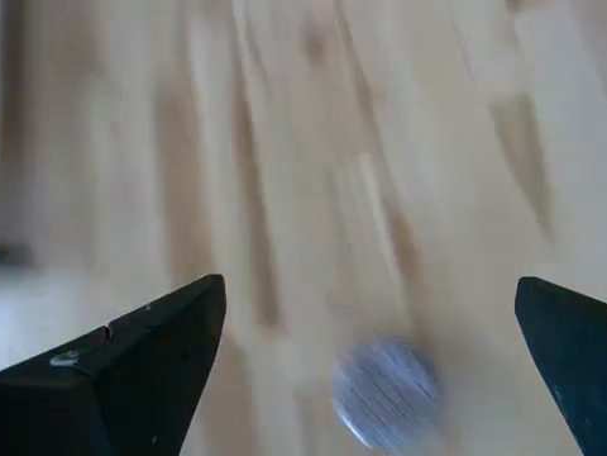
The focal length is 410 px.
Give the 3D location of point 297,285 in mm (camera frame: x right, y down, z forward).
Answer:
(-4, 43, 310)

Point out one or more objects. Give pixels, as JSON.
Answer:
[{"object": "pale squat glass holder", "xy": [386, 389]}]

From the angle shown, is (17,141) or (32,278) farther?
(17,141)

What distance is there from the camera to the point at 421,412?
0.880 feet

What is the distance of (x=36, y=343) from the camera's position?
0.35 metres

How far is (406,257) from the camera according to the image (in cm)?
29.7

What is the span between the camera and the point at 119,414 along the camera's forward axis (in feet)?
0.22

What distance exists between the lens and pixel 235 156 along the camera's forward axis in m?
0.35

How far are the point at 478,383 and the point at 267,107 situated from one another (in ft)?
0.89

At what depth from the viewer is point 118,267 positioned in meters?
0.35

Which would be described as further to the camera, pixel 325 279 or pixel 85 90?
pixel 85 90

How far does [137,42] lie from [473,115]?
0.32 metres

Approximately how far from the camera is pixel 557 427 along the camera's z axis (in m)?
0.25

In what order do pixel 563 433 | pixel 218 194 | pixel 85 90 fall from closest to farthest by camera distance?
pixel 563 433 < pixel 218 194 < pixel 85 90

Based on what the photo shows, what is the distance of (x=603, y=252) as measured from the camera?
10.47 inches

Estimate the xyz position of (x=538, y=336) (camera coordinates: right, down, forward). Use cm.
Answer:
(5.6, 2.6, 9.3)

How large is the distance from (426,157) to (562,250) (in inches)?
4.61

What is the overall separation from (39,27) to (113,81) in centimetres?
11.7
